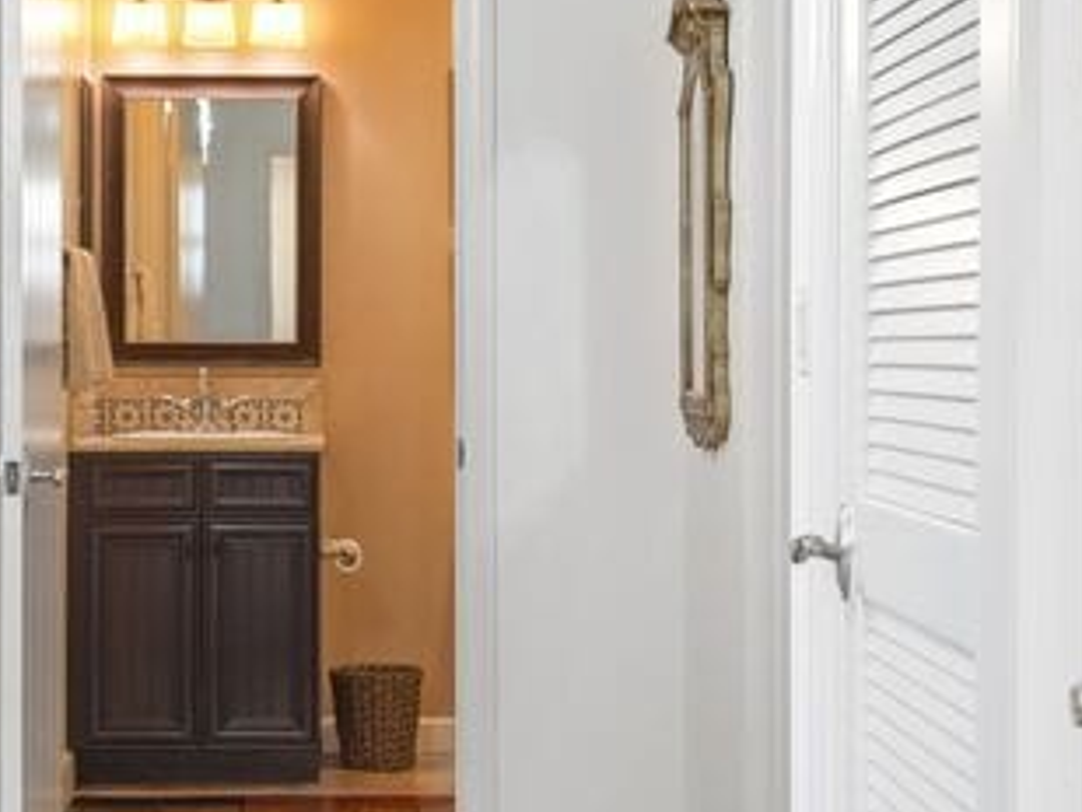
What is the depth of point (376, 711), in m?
6.59
